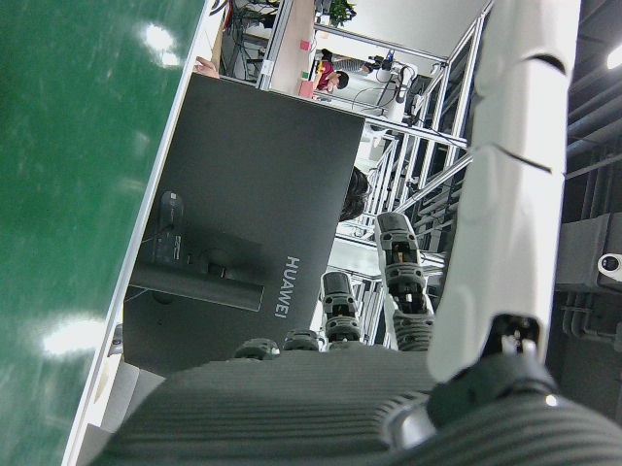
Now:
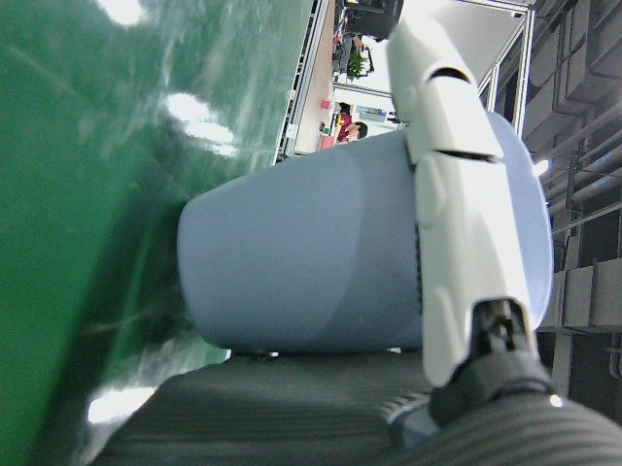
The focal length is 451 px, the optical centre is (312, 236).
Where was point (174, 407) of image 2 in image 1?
on the gripper
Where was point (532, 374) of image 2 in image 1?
on the gripper
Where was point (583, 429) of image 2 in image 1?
on the gripper
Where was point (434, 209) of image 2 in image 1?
moved
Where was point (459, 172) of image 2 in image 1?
moved
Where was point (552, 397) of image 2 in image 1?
on the gripper
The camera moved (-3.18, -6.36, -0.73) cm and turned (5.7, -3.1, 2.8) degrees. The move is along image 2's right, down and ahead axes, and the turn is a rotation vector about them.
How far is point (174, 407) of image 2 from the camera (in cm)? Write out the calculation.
In image 1: it moves with the camera, so can't triangulate
Depth by eye ≈ 9.6 cm
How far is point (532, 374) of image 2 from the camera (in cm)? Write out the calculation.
In image 1: it moves with the camera, so can't triangulate
Depth by eye ≈ 7.7 cm
